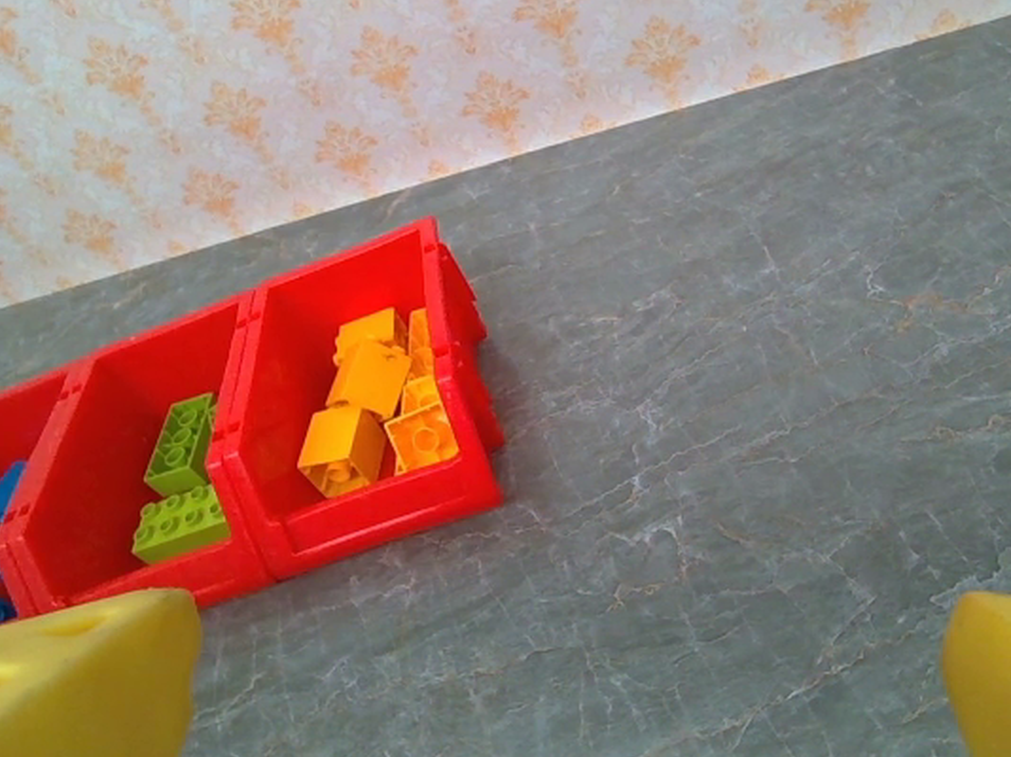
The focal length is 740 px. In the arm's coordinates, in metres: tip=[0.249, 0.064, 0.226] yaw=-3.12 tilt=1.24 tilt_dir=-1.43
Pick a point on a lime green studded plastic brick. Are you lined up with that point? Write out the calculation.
Lime green studded plastic brick: pixel (178, 525)
Where the gripper would land if lowered vertically: below the image
Gap right in the image ≈ -0.302 m
Gap up in the image ≈ 0.180 m
Image right, in the arm's axes = (cos(yaw), sin(yaw)) = (cos(-3.12), sin(-3.12)) = (-1.000, -0.022)
Image up, in the arm's axes = (-sin(yaw), cos(yaw)) = (0.022, -1.000)
Move = gap right · image right + gap up · image up = -0.302 · (-1.000, -0.022) + 0.180 · (0.022, -1.000) = (0.306, -0.173) m
New position = tip + move = (0.249, 0.064) + (0.306, -0.173) = (0.555, -0.109) m
Distance to move = √(0.306² + (-0.173)²) = 0.352 m
Lined up (within 0.02 m)? 0.352 ≥ 0.02, so no
